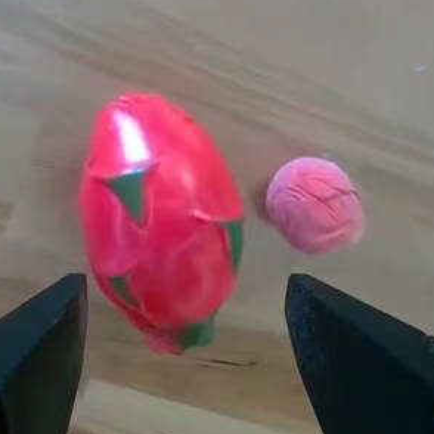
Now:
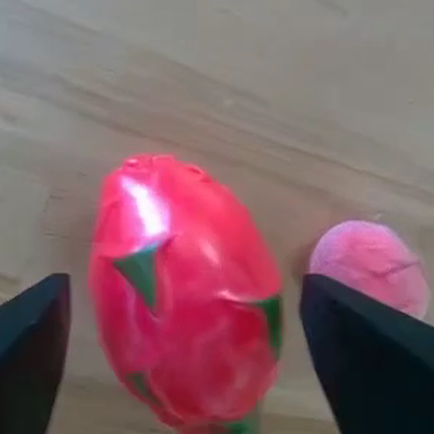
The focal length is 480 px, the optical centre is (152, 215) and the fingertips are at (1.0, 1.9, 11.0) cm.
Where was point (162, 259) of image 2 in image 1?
[148, 181]
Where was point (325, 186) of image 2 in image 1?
[283, 127]
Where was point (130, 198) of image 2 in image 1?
[121, 129]
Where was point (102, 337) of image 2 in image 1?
[89, 244]
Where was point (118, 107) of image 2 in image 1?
[105, 50]
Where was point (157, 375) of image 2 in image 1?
[135, 280]
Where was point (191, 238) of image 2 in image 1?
[172, 165]
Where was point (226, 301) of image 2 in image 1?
[198, 219]
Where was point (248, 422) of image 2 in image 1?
[208, 325]
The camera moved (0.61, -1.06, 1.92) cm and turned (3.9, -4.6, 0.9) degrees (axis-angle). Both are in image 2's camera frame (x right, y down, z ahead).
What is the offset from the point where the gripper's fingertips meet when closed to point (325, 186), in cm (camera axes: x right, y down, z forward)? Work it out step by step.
In image 1: (283, 127)
Lens distortion: small
Without the rotation = (283, 127) rotated by (-3.9, 4.6, -0.9) degrees = (323, 156)
Shift in y = 156 - 186 = -30 px
Pixels from centre = 156 - 215 = -59 px
Depth = (focal length · move down - pixels from centre · move ahead) / shift = (480 · (-1.06) - (-59) · 1.92) / (-30) = (-508.8 - (-113.28)) / (-30) = -395.52 / (-30) = 13.2 cm
Right of the camera = (x - centre x) · depth / focal length = (325 - 152) · 13.2 / 480 = 4.8 cm
Down from the camera = (y - centre y) · depth / focal length = (186 - 215) · 13.2 / 480 = -0.8 cm
From the fingertips = (right, down, depth) - fingertips = (4.8, -0.8, 13.2) - (1.0, 1.9, 11.0) = (3.8, -2.7, 2.2) cm
Between the fingers? no
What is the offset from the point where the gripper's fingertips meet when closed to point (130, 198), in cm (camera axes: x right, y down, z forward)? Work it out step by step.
In image 1: (121, 129)
Lens distortion: small
Without the rotation = (121, 129) rotated by (-3.9, 4.6, -0.9) degrees = (159, 163)
Shift in y = 163 - 198 = -35 px
Pixels from centre = 163 - 215 = -52 px
Depth = (focal length · move down - pixels from centre · move ahead) / shift = (480 · (-1.06) - (-52) · 1.92) / (-35) = (-508.8 - (-99.84)) / (-35) = -408.96 / (-35) = 11.7 cm
Right of the camera = (x - centre x) · depth / focal length = (130 - 152) · 11.7 / 480 = -0.5 cm
Down from the camera = (y - centre y) · depth / focal length = (198 - 215) · 11.7 / 480 = -0.4 cm
From the fingertips = (right, down, depth) - fingertips = (-0.5, -0.4, 11.7) - (1.0, 1.9, 11.0) = (-1.5, -2.3, 0.7) cm
Between the fingers? no
